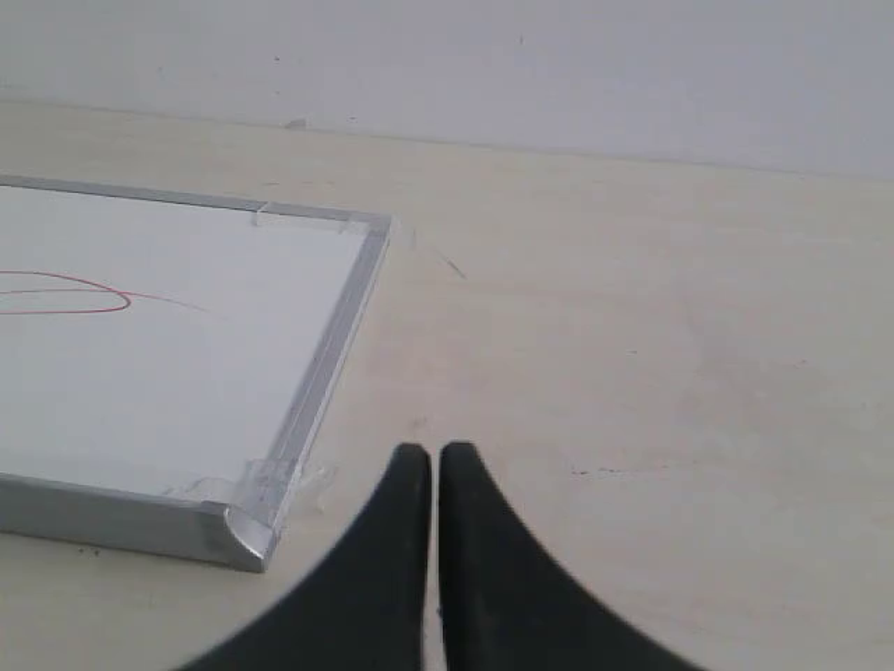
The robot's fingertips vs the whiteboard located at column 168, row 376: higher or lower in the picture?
lower
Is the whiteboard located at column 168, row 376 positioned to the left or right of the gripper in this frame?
left
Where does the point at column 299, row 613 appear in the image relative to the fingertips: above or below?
below
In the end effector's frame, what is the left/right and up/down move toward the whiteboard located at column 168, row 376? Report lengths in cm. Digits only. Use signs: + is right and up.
(-15.1, -9.9)
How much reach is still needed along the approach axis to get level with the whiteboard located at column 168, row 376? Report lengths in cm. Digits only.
24.7
